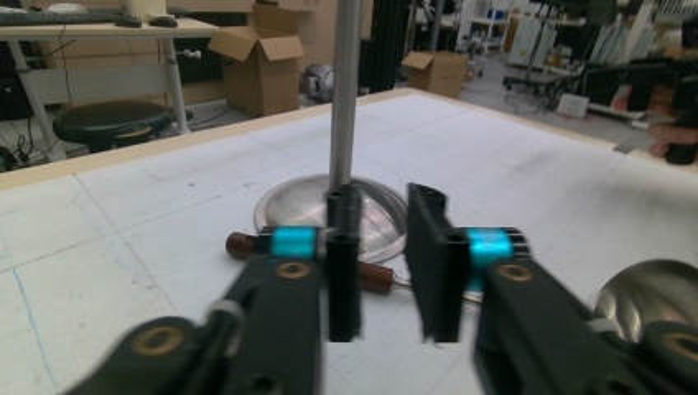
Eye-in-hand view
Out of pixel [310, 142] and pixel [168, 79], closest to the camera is pixel [310, 142].
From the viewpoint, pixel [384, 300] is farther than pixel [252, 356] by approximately 19 cm.
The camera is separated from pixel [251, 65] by 220 cm.
